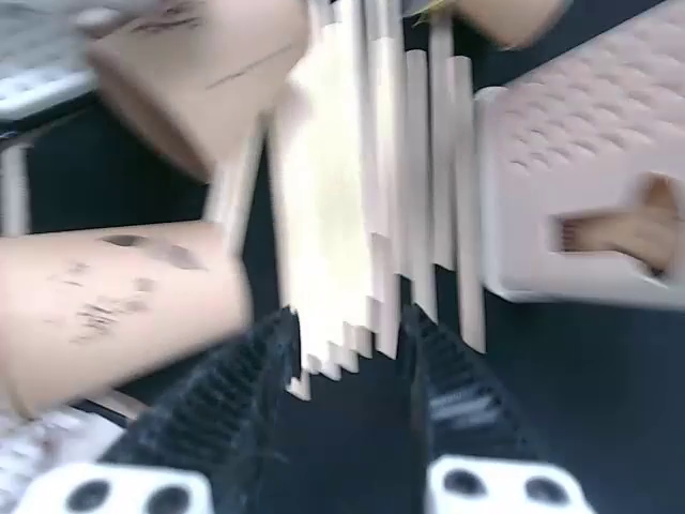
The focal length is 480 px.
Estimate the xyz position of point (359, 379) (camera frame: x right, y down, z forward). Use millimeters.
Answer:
(14, 79, 294)

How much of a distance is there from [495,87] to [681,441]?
0.347 meters

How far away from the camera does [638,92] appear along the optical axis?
22.2cm

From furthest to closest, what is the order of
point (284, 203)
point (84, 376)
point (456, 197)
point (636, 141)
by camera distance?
point (456, 197) → point (284, 203) → point (636, 141) → point (84, 376)

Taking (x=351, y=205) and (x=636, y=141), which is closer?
(x=636, y=141)

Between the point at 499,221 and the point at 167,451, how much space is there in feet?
0.905

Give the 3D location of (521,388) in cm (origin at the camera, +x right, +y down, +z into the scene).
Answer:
(13.1, 9.8, 34.5)

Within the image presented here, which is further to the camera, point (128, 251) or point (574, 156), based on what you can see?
point (574, 156)

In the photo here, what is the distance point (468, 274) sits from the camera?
0.327m

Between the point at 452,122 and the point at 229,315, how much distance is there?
19.8 cm

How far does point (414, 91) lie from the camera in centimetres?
31.2

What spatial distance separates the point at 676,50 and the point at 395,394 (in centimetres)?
22.7

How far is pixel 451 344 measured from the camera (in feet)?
0.378

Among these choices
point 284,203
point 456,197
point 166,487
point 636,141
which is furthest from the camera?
point 456,197

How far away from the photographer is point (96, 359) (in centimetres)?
18.2

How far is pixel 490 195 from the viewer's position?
0.322m

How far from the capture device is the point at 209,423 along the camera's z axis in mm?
91

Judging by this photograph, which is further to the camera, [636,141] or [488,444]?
[636,141]

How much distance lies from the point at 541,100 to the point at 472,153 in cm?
6.3

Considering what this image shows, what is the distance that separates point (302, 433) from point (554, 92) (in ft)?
0.771

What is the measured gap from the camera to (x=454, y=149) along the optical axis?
0.324 m

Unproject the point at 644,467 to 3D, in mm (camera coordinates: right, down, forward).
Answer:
(253, 179, 398)

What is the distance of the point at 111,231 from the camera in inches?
8.06
